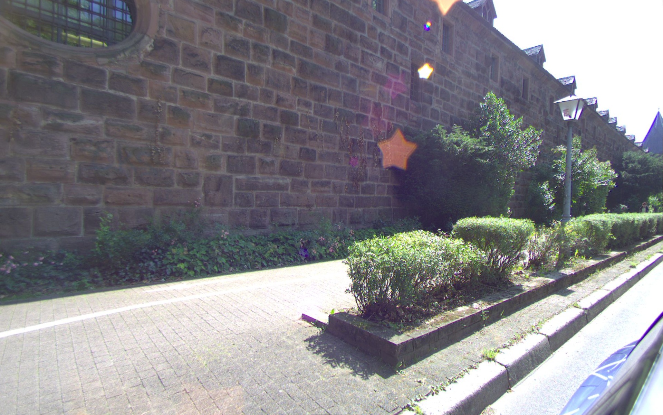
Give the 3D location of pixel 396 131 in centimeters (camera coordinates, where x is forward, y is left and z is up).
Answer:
(1118, -227, 227)

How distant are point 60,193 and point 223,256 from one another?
277 cm

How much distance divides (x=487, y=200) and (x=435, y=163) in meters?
2.76

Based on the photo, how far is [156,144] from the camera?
21.4 feet

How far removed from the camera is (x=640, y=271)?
6955 mm

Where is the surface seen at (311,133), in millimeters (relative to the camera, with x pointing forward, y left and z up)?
(8922, 412, 1747)

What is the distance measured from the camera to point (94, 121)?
5.86 metres

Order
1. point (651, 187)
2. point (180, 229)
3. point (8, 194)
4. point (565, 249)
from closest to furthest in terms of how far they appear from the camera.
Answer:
point (8, 194) < point (180, 229) < point (565, 249) < point (651, 187)

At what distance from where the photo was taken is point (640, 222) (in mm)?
10581

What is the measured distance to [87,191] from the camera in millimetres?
5804

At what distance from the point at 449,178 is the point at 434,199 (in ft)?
2.92

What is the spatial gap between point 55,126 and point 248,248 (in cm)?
363

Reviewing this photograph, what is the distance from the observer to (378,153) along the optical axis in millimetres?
10698

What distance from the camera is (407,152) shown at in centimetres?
1173

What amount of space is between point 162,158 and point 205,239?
67.2 inches

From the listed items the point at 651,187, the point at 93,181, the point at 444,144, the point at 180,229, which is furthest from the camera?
the point at 651,187

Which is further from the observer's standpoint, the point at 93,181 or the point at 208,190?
the point at 208,190

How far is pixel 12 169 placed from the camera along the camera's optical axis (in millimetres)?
5180

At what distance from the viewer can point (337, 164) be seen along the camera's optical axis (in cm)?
961

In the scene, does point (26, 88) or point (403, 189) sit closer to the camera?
point (26, 88)

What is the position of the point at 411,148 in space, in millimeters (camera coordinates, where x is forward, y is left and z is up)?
(10980, -2703, 1682)

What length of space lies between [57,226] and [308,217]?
5153 millimetres
